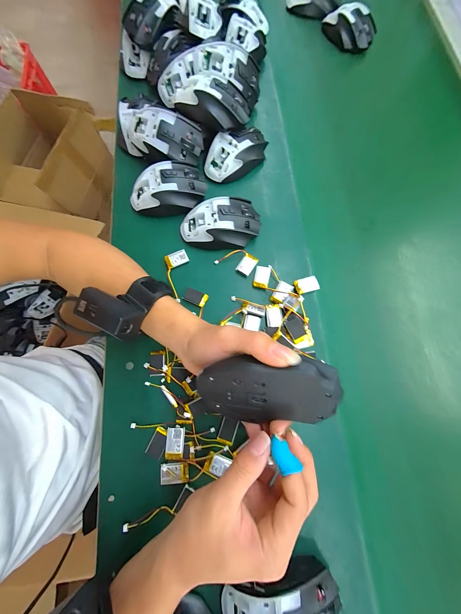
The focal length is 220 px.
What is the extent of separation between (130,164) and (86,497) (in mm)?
528

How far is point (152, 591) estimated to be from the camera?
6.48 inches

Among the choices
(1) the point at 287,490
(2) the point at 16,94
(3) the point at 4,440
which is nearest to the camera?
(1) the point at 287,490

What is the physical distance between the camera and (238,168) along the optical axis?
1.143ft

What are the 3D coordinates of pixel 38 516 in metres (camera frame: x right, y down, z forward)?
(-0.220, 0.240, 0.247)

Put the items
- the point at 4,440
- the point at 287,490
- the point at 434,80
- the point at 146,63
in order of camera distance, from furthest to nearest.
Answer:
the point at 434,80
the point at 146,63
the point at 4,440
the point at 287,490

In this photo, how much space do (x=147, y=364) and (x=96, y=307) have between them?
4.18 inches

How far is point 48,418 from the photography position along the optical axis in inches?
10.62

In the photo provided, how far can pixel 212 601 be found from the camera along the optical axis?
22.6cm

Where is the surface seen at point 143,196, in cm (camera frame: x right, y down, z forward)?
(-12.9, -16.5, 32.2)

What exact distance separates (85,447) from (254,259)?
0.36 metres

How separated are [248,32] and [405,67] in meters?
0.50

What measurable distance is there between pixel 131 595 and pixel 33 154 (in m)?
1.50

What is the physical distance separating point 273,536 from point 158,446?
16.3 cm

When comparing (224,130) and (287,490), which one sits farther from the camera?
(224,130)

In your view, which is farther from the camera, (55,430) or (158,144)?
(158,144)

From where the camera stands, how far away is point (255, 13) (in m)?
0.43

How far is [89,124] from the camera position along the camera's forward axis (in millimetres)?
874

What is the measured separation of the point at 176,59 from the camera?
0.35 metres

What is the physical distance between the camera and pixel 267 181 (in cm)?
36.3

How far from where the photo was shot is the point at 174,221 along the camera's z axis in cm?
34.1

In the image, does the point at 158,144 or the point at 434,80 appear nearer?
the point at 158,144

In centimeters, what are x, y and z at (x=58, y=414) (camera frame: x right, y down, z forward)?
(-22.3, 13.9, 27.8)
